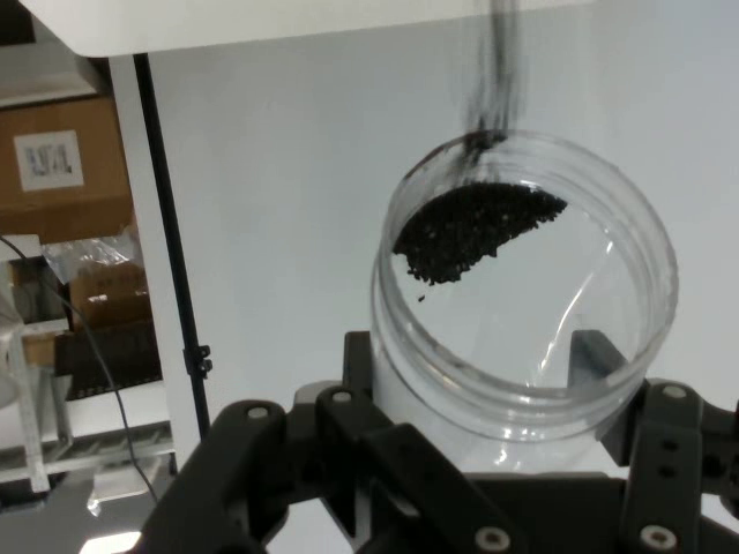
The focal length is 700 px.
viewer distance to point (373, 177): 108.9 cm
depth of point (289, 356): 113.9 cm
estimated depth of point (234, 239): 110.8 cm
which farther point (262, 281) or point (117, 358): point (117, 358)
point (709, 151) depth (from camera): 106.4 cm
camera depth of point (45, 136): 118.5 cm
